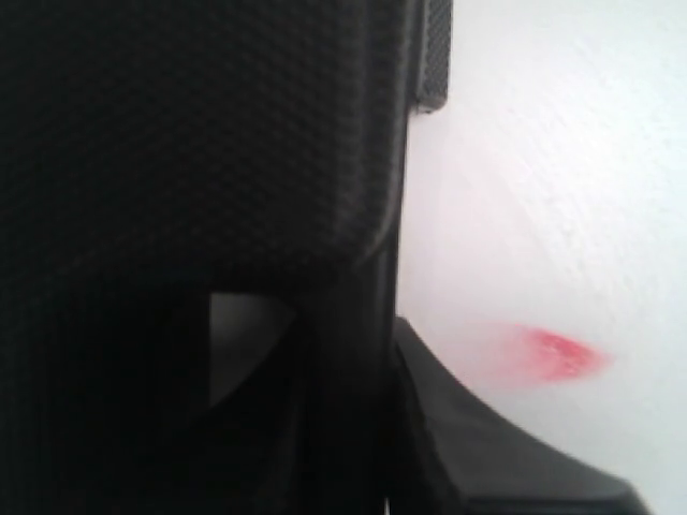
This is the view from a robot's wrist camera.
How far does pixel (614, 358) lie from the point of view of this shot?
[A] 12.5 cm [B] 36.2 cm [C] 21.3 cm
[A]
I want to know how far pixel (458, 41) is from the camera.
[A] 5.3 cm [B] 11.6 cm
[B]
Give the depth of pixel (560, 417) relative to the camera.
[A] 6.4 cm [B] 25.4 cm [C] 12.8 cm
[C]
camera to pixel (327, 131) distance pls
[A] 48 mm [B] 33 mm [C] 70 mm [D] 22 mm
[C]
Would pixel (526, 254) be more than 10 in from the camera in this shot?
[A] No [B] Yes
[A]
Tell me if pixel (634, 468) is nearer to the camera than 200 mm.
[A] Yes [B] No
[A]
